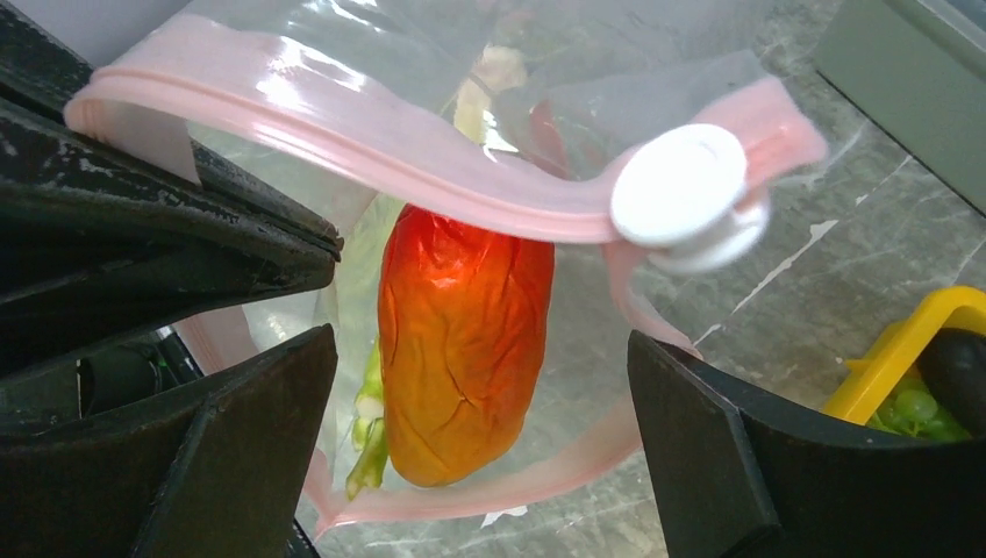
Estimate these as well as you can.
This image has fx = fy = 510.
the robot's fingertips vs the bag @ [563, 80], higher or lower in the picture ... lower
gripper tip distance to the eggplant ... 286 millimeters
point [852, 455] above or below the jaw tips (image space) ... below
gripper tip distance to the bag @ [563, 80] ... 310 millimeters
